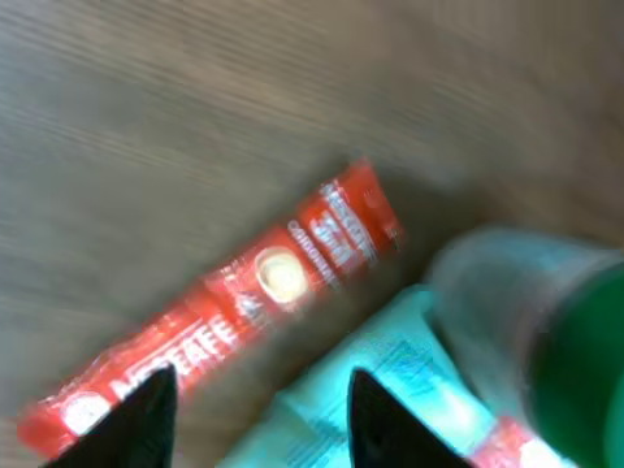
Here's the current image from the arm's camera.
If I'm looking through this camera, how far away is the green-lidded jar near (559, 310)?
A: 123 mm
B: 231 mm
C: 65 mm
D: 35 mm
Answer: A
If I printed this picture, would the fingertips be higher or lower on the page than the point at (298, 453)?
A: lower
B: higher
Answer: B
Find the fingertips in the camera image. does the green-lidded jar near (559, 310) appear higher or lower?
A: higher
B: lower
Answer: A
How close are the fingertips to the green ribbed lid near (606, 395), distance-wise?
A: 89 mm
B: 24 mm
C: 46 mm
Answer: A
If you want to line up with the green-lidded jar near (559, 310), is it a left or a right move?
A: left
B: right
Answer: B
